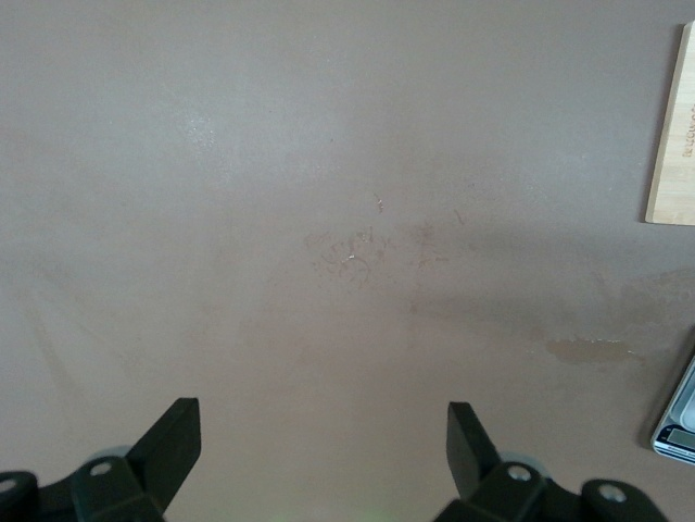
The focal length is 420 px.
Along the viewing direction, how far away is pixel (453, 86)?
0.533 meters from the camera.

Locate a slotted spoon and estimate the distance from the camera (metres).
There isn't a slotted spoon in this view.

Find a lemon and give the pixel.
This photo doesn't show any lemon.

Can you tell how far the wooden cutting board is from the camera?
The wooden cutting board sits about 0.520 meters away.

